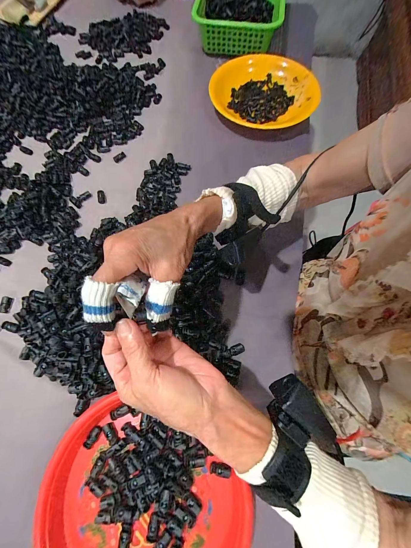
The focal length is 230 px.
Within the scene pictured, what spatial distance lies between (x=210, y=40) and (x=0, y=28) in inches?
22.36

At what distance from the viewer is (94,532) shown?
0.955ft

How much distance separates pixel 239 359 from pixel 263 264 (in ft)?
0.55

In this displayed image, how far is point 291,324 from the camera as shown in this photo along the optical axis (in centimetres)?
38.2

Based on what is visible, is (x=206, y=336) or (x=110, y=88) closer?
(x=206, y=336)

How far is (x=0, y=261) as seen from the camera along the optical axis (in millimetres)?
421

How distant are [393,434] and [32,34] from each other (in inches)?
44.70

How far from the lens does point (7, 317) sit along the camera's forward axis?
15.09 inches

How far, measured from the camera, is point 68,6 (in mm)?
723

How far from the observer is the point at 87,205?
46.4 cm

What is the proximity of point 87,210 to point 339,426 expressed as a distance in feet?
1.82

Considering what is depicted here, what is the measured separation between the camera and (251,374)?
35.1 cm

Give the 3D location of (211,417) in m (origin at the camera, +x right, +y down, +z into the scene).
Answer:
(0.005, 0.112, 0.180)

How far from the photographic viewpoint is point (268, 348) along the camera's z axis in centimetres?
36.9

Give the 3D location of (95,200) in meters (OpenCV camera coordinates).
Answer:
(-0.225, -0.149, 0.471)

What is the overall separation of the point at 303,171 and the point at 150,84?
0.52 m

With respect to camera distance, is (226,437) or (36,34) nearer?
(226,437)

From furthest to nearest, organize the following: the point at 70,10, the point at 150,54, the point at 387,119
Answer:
the point at 70,10 → the point at 150,54 → the point at 387,119

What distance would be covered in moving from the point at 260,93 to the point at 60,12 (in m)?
0.69

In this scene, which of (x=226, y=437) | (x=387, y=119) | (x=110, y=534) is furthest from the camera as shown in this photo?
(x=110, y=534)

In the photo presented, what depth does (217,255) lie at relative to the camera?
0.40 m

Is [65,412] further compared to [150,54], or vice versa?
[150,54]

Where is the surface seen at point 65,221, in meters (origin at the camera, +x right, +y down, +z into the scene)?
(-0.268, -0.100, 0.442)
